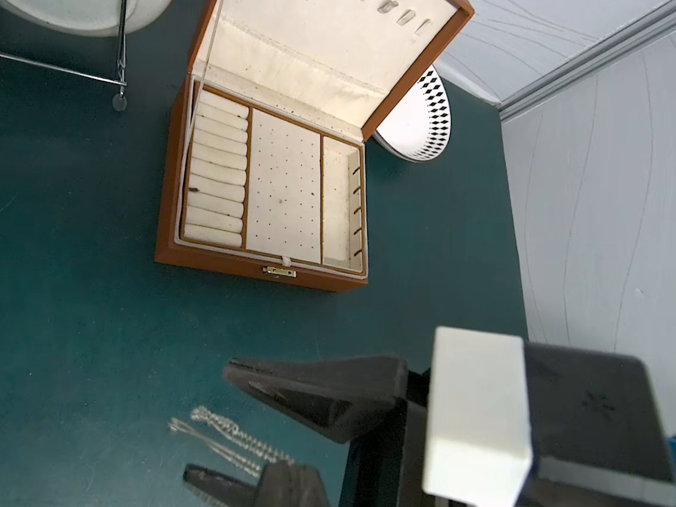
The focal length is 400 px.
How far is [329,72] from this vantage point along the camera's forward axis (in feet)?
1.45

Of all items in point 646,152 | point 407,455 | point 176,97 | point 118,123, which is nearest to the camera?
point 407,455

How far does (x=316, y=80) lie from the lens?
17.51 inches

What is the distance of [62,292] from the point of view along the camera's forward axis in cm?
32.1

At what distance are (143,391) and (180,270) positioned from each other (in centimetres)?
11.3

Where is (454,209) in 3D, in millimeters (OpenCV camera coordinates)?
(189, -69, 697)

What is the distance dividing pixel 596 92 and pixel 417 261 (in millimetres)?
463

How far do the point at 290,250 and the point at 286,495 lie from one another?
0.33m

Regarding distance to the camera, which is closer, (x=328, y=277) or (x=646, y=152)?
(x=328, y=277)

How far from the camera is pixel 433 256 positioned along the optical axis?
63.6 cm

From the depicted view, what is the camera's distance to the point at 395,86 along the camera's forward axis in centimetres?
47.6

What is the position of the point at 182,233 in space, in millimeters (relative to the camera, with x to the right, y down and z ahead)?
(-140, -17, 340)

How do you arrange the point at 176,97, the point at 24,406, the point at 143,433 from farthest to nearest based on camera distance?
the point at 176,97 → the point at 143,433 → the point at 24,406

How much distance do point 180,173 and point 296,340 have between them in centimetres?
21.4

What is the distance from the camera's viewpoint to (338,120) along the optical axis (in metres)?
0.49

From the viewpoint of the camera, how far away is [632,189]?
702mm

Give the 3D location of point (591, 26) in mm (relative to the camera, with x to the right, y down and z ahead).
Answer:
(417, -353, 726)

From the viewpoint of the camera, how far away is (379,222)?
58.1 centimetres

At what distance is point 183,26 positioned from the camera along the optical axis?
0.46 m

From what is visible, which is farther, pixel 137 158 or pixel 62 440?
pixel 137 158

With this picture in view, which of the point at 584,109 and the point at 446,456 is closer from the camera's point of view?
the point at 446,456

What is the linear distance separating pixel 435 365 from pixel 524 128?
86.0 centimetres

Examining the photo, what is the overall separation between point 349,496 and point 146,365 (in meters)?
0.26
